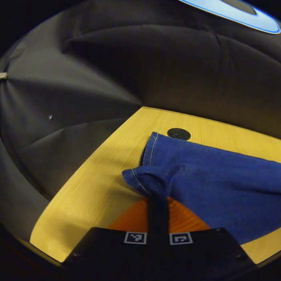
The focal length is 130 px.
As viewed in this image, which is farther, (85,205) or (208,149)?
(208,149)

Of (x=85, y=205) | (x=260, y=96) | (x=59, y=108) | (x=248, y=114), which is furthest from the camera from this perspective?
(x=59, y=108)

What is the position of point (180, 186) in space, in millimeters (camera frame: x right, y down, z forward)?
(58, 78, 176)

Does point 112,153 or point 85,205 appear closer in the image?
point 85,205

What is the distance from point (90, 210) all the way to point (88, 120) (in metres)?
0.356

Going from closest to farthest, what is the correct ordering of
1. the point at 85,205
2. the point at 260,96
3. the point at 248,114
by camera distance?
the point at 85,205
the point at 260,96
the point at 248,114

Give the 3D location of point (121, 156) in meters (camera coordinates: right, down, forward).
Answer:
(-0.036, 0.034, 0.244)

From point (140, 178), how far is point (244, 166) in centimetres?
21.1

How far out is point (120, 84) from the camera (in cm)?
36.5

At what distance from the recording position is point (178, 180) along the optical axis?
0.605 ft

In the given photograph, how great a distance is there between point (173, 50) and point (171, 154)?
26.5 cm

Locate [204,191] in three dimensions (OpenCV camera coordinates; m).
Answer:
(0.094, 0.090, 0.167)

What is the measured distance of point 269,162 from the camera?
18.8 cm

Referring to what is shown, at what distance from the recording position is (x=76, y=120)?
411 mm

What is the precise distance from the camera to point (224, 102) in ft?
0.943

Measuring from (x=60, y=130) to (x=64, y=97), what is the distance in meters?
0.132

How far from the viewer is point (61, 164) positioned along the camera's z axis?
412 mm

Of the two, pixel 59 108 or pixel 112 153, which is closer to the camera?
pixel 112 153

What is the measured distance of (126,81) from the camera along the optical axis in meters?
0.352

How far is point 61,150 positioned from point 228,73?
57.4cm

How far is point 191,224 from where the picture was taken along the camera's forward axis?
0.252 feet

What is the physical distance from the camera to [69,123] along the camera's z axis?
0.405m

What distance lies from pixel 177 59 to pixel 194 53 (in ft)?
0.149
